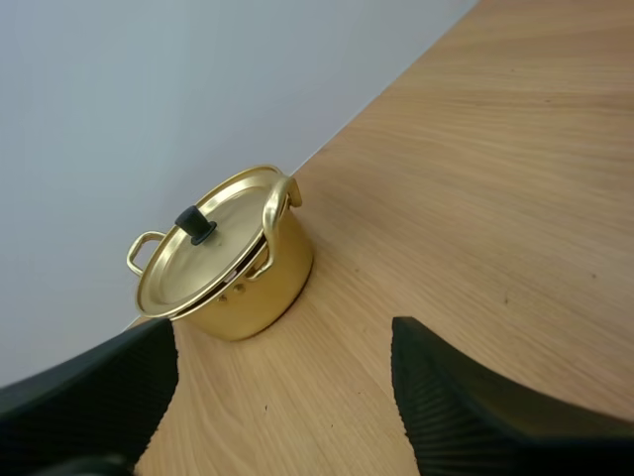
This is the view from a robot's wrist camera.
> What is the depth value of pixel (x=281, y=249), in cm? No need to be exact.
30 centimetres
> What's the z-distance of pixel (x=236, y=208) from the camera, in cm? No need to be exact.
34 centimetres
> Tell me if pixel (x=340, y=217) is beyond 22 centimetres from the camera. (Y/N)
Y
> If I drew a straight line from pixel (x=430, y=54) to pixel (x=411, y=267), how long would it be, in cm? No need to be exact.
37 centimetres
